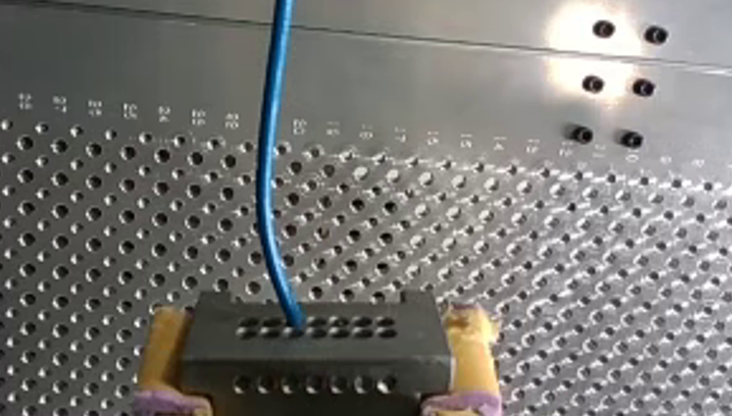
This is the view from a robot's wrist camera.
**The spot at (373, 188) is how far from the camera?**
18.7 inches.

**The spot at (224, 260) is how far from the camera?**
18.8 inches.

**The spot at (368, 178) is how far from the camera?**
18.4 inches.

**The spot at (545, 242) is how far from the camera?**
19.2 inches.

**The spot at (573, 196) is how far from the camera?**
19.0 inches.

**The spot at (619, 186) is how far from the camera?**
19.0 inches.

